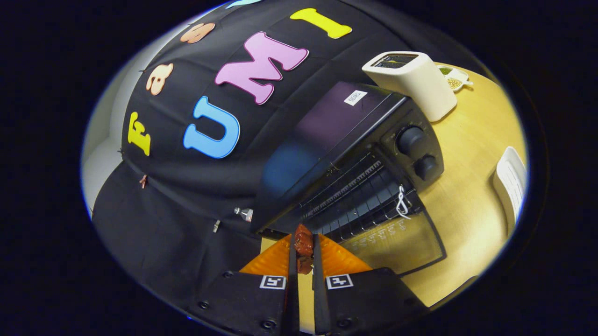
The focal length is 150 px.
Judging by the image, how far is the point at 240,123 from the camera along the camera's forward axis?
0.645 metres

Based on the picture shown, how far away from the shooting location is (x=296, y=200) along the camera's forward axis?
0.195m

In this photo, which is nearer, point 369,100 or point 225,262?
point 369,100

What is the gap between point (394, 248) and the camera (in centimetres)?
20.6

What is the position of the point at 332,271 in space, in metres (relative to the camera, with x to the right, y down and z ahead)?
(0.018, 0.071, 0.076)

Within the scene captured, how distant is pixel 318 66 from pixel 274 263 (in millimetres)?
720

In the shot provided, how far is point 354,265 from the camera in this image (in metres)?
0.081

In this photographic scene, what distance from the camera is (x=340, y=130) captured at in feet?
0.579

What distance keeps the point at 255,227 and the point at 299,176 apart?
14.5 cm

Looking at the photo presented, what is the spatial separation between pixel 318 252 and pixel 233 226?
941 millimetres

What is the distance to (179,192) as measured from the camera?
0.759m

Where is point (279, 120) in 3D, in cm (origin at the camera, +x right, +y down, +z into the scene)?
(-11.1, -27.9, 65.1)

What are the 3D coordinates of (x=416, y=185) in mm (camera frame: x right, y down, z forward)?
(172, 19, 186)

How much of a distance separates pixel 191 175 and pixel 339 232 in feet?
2.891

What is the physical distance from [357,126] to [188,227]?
111.7 cm

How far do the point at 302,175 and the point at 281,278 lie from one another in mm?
156

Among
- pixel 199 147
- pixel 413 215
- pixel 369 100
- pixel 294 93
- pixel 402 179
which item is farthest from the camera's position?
pixel 199 147

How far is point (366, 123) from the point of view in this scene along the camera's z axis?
0.460ft

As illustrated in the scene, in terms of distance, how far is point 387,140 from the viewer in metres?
0.137

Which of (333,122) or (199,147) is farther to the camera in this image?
(199,147)

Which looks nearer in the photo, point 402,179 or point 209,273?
point 402,179

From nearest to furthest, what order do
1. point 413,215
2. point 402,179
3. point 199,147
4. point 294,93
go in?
point 402,179
point 413,215
point 294,93
point 199,147

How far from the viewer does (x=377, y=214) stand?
0.787ft
